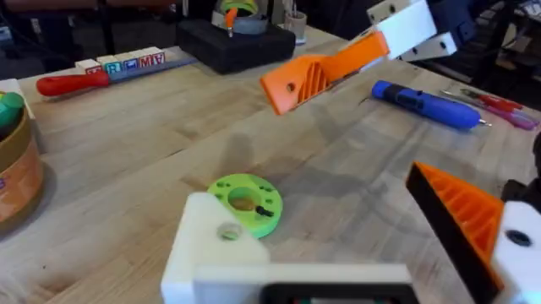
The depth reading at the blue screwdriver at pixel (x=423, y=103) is 0.604 m.
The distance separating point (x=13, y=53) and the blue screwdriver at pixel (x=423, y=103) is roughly 2.846 m.
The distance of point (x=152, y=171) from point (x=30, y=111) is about 0.192 m.
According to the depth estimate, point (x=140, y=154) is 0.415 m from the camera.
